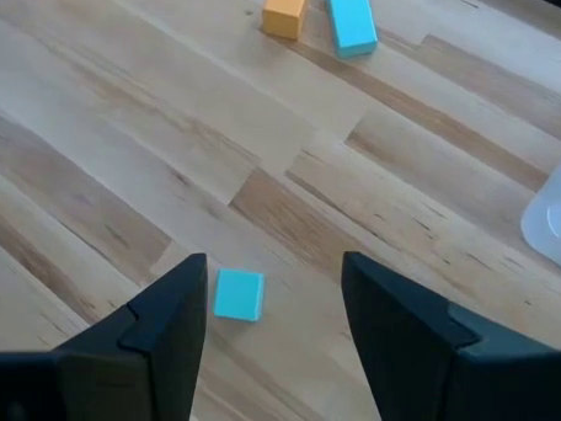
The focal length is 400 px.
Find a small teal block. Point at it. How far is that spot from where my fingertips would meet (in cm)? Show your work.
Where the fingertips would meet: at (279, 269), depth ≈ 10.9 cm
Small teal block: at (239, 294), depth ≈ 26.2 cm
Ahead = object depth - fingertip depth = 26.2 - 10.9 = 15.3 cm
Right of the fingertips ≈ -1.1 cm
Down from the fingertips ≈ 4.3 cm
Total distance = √(ahead² + right² + down²) = √(15.3² + (-1.1)² + 4.3²) = 15.9 cm
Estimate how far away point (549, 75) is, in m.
0.299
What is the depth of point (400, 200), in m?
0.292
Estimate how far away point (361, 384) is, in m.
0.269
